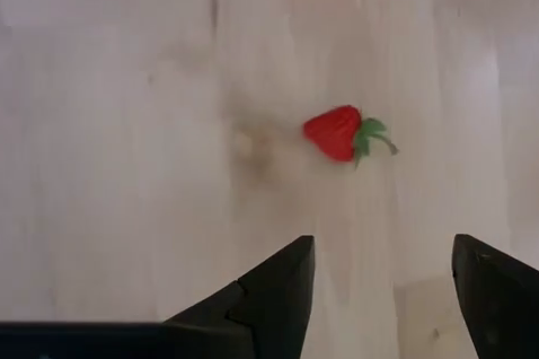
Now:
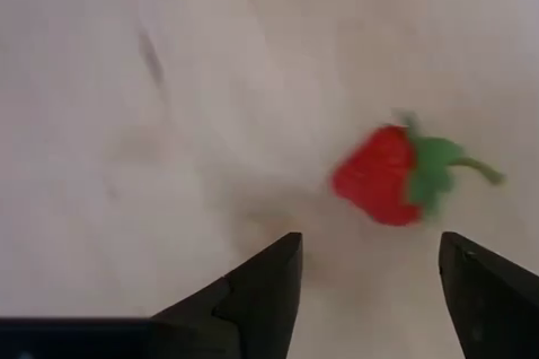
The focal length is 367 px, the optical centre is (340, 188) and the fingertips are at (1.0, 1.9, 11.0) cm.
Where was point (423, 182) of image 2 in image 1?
[360, 138]
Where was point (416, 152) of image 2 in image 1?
[361, 125]
